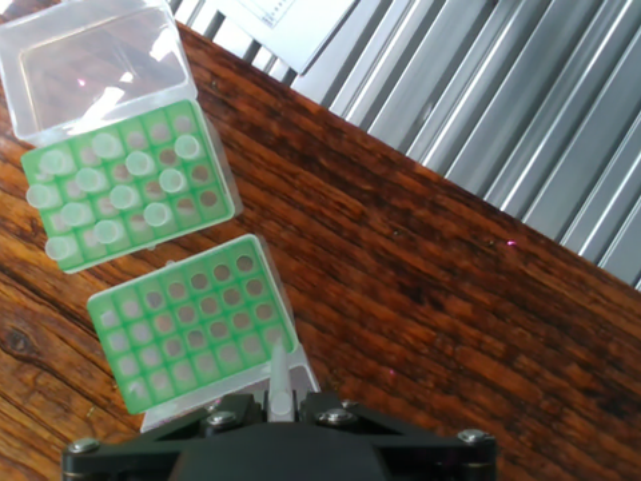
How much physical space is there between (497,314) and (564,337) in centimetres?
6.2

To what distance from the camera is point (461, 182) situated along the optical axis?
1.779 feet

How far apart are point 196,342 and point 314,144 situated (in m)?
0.218

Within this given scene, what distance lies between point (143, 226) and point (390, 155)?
240 millimetres

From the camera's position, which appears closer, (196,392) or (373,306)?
(196,392)

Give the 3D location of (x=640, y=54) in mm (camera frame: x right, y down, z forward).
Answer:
(279, -163, 543)

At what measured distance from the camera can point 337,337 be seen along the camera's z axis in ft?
1.781

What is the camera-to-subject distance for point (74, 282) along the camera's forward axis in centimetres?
53.2

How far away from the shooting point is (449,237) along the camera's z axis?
54.3 centimetres

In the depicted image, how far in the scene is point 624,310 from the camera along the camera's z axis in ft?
1.811

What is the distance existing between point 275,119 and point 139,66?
0.403 feet

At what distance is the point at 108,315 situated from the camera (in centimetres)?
40.1

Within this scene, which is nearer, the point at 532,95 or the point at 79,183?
the point at 79,183

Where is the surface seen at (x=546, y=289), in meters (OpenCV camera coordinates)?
(0.200, 0.043, 0.548)

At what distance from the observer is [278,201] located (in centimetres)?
53.6

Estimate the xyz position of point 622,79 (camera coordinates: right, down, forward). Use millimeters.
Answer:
(264, -141, 544)

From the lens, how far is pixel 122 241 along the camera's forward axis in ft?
1.291

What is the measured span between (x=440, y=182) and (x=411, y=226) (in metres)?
0.046

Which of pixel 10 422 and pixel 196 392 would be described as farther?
pixel 10 422

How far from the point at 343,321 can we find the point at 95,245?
237 millimetres

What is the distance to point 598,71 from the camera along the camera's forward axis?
54.3 centimetres
